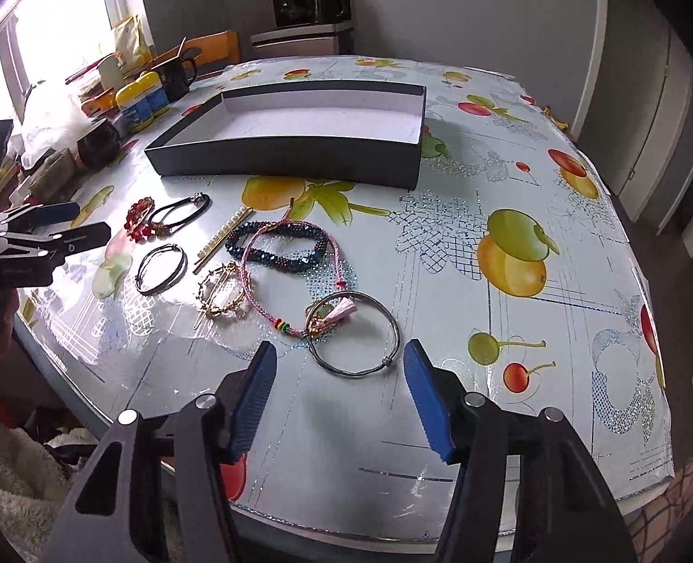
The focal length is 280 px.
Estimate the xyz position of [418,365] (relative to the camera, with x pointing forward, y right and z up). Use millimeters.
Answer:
(96, 26, -30)

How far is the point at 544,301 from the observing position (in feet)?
0.483

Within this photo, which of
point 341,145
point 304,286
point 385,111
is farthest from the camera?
point 385,111

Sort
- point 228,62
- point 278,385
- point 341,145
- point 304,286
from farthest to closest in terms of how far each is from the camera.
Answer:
point 228,62
point 341,145
point 304,286
point 278,385

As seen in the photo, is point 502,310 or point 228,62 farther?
point 228,62

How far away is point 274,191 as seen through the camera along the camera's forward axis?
0.718 ft

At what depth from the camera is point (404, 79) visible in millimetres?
398

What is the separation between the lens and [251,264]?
176 mm

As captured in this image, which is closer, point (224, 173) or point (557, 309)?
point (557, 309)

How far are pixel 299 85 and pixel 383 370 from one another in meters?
0.349

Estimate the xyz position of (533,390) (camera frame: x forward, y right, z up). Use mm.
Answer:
(118, 102, -59)

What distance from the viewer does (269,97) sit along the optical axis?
1.030 ft

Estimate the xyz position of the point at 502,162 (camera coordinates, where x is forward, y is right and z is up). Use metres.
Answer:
(0.234, 0.159, 0.120)

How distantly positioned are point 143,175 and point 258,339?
0.302 meters

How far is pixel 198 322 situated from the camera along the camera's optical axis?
153mm

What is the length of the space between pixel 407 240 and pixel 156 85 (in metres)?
0.623

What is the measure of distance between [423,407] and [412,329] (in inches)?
2.46

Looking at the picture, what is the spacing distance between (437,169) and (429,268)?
11.2 cm

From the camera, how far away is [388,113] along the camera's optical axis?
0.963ft

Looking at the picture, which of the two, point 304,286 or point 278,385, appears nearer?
point 278,385

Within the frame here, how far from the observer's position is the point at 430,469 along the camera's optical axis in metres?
0.104

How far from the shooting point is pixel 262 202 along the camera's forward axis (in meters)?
0.212

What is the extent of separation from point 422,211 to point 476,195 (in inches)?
2.19
